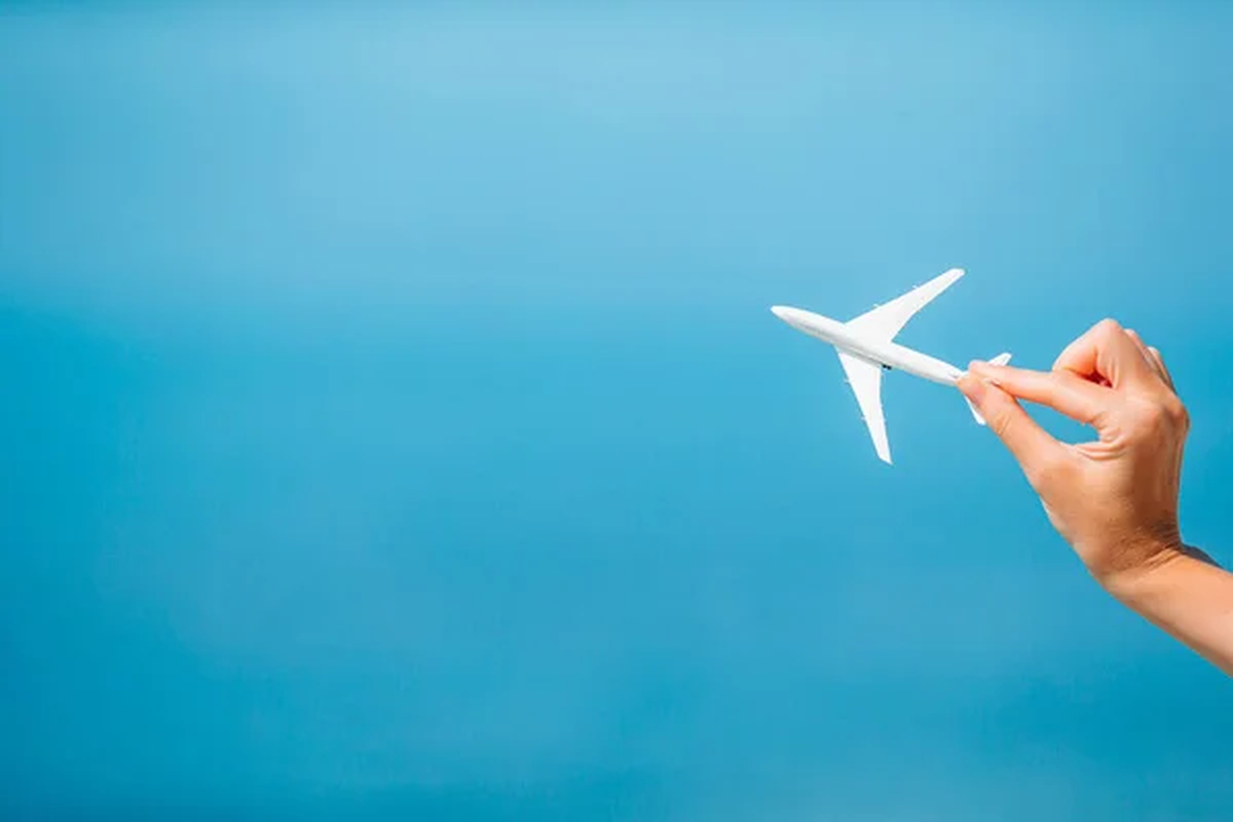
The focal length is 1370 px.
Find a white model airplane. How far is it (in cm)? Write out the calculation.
Pixel: (882, 350)
Edge pixels: (775, 315), (1005, 362)
Span in the image = sqrt((1005 - 775)^2 + (362 - 315)^2) = 235 px
Actual span ≈ 12.0 cm
Distance = focal length * actual span / span in the image = 1370 * 12.0 / 235 = 70.0 cm
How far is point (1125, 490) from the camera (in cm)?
37.0
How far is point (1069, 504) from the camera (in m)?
0.377
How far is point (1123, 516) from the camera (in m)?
0.373
